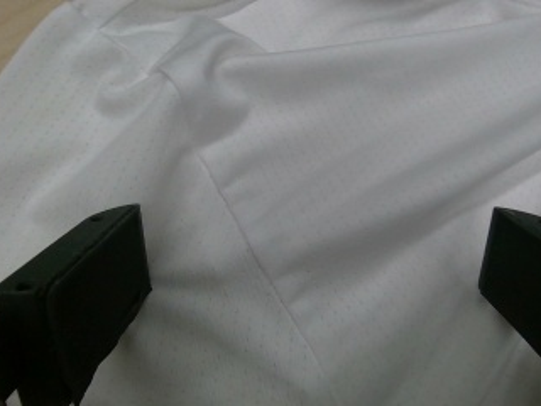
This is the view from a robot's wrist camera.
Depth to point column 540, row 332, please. Point column 540, row 332 sits 7.7 cm from the camera.
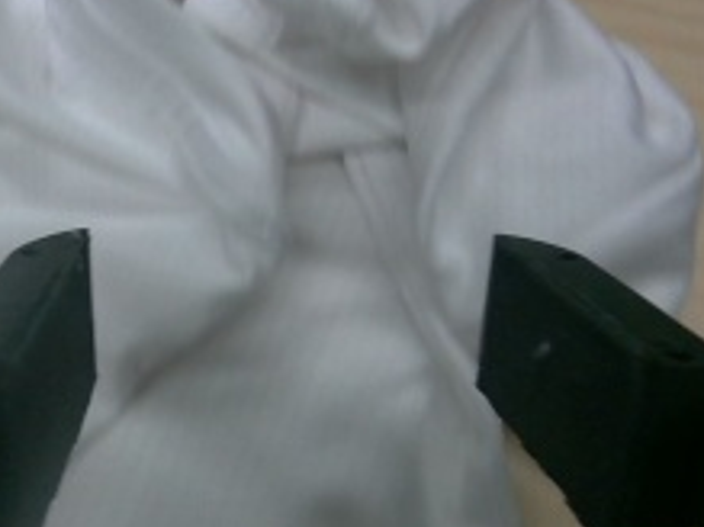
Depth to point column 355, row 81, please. Point column 355, row 81 sits 17.7 cm from the camera.
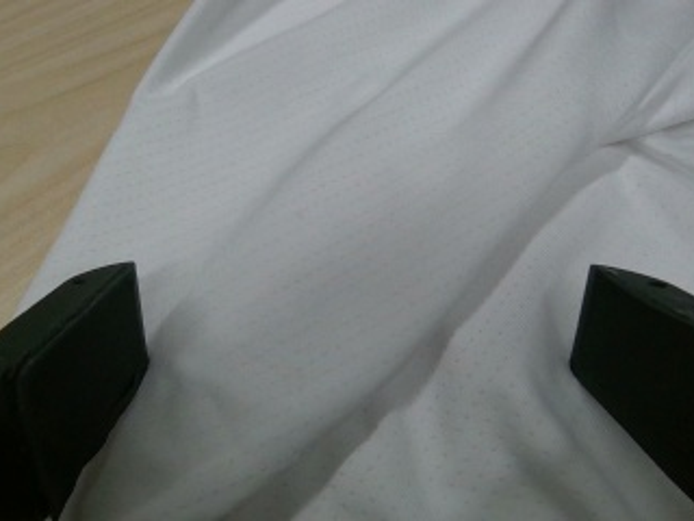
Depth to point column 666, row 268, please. Point column 666, row 268 sits 10.2 cm from the camera.
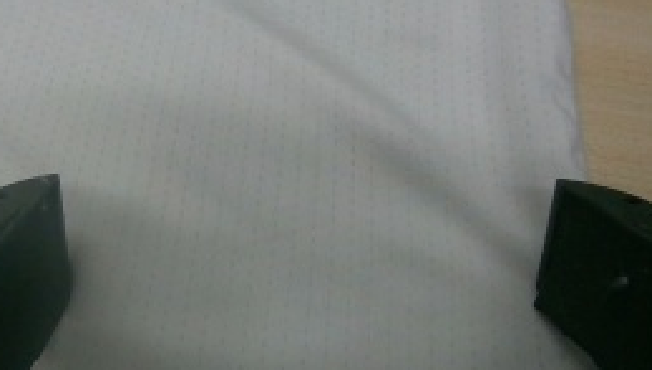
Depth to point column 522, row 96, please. Point column 522, row 96 sits 13.6 cm from the camera.
